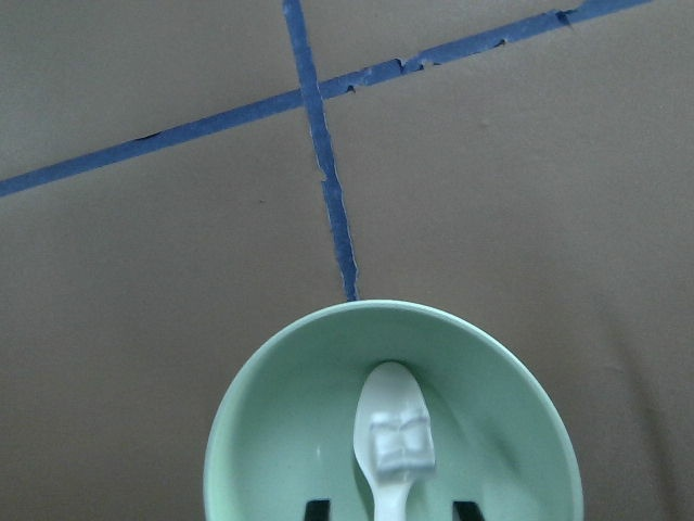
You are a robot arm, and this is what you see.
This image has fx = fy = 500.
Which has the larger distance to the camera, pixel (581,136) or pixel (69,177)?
Pixel (69,177)
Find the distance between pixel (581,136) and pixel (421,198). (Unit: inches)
3.1 inches
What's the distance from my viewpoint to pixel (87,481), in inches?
10.4 inches
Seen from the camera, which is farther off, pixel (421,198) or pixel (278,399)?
Pixel (421,198)
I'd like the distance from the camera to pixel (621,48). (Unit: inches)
9.2 inches
